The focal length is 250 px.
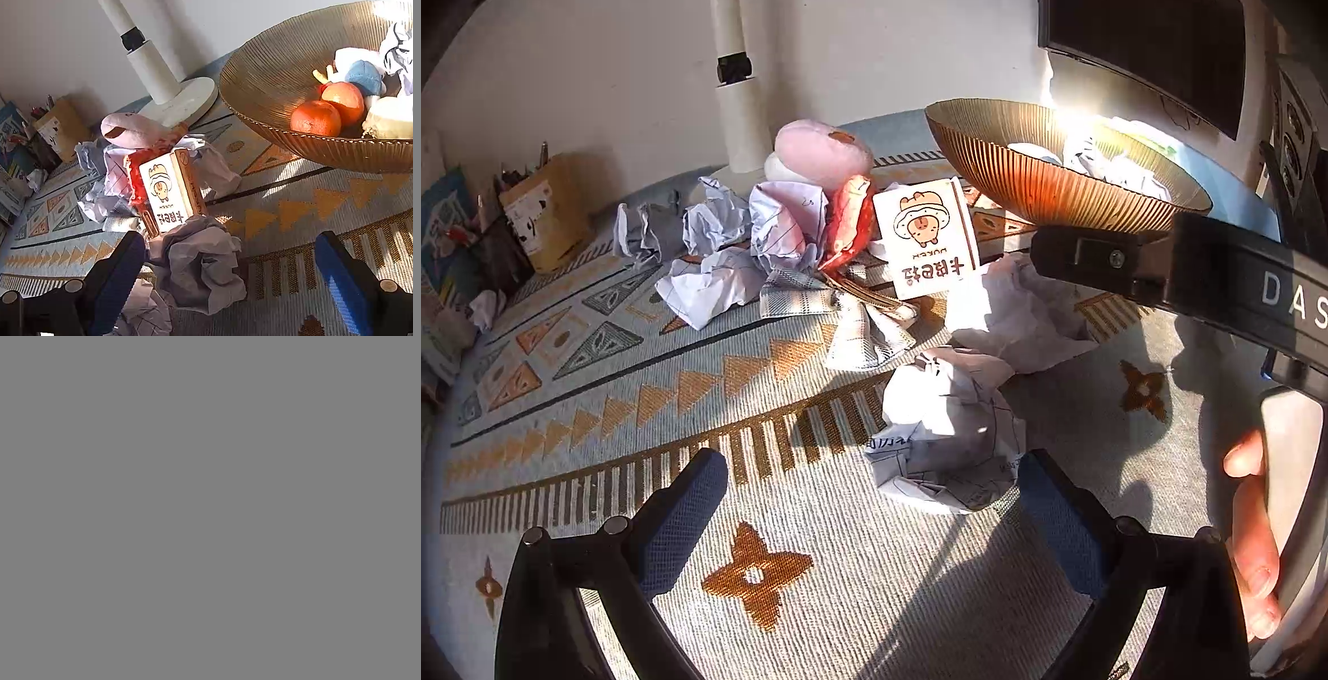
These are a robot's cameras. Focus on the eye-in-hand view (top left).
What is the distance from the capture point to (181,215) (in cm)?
17.1

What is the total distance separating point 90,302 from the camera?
6.6 cm

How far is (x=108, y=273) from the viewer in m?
0.080

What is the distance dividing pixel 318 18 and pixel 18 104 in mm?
678

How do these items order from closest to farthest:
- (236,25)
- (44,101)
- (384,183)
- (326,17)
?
(384,183) → (326,17) → (236,25) → (44,101)

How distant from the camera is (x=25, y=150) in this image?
0.512 metres

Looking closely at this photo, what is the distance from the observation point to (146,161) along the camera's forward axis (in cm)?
20.0

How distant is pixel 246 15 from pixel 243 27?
0.86 inches

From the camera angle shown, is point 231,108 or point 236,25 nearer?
point 231,108

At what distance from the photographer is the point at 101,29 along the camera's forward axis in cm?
38.3

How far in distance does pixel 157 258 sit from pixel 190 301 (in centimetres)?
3.0

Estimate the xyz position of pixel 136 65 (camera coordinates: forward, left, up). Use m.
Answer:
(0.350, 0.110, 0.156)

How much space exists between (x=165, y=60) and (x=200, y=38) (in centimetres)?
7.7

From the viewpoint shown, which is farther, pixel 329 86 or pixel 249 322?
pixel 329 86

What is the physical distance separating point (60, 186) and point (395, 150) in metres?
0.502

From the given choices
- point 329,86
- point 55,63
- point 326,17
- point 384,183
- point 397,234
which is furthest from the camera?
point 55,63

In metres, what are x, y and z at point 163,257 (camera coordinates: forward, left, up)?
(0.131, 0.024, -0.049)

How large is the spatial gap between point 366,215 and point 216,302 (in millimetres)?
106

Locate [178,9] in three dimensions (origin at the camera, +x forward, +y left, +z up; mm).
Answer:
(356, 52, 263)

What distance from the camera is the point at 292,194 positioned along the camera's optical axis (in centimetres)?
17.6

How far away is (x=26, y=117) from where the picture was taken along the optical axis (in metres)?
0.463

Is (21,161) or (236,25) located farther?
(21,161)

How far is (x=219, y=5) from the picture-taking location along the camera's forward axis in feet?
1.136
